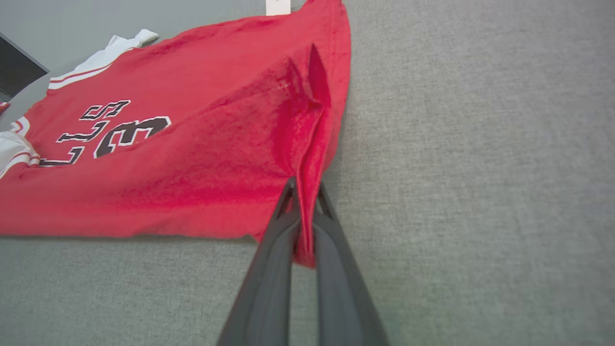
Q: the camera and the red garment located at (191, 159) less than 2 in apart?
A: No.
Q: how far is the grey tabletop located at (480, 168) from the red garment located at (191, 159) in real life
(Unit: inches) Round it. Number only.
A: 6
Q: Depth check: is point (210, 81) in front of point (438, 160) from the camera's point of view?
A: No.
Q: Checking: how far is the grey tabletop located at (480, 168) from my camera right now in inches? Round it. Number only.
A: 5
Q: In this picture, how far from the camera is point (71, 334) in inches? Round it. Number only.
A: 5
